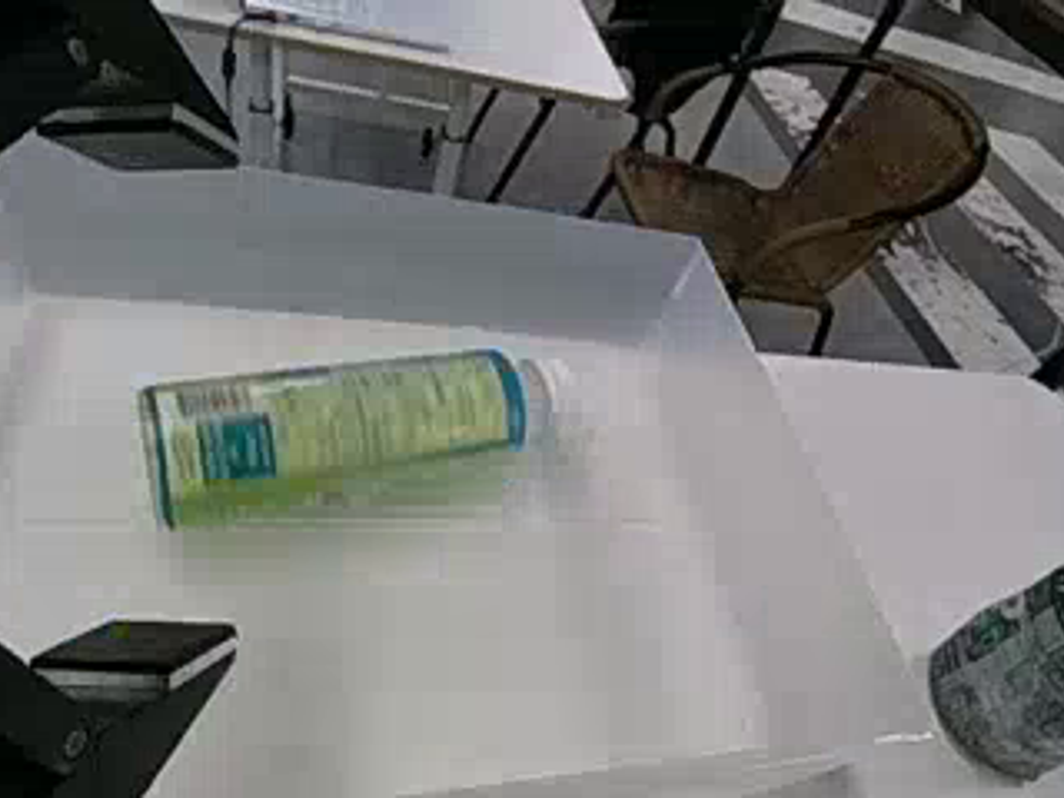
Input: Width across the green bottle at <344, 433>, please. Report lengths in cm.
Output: 5.4
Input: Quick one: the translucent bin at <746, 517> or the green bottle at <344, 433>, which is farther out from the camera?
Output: translucent bin
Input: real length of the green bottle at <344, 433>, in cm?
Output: 16.4
